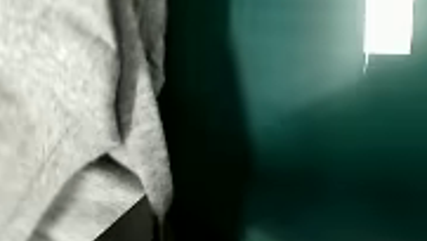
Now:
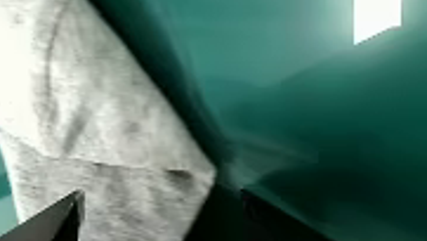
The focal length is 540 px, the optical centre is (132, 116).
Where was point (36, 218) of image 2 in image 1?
on the gripper
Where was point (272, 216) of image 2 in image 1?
on the gripper
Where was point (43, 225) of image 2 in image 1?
on the gripper
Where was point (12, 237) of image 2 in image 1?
on the gripper
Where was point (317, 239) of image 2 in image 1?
on the gripper
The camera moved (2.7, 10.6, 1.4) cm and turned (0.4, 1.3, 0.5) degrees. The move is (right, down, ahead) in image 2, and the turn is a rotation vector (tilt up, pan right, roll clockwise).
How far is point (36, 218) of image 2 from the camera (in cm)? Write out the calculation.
Same point in image 1: it moves with the camera, so can't triangulate
Estimated depth ~ 14.1 cm
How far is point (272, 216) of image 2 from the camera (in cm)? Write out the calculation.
Same point in image 1: it moves with the camera, so can't triangulate
Estimated depth ~ 14.2 cm
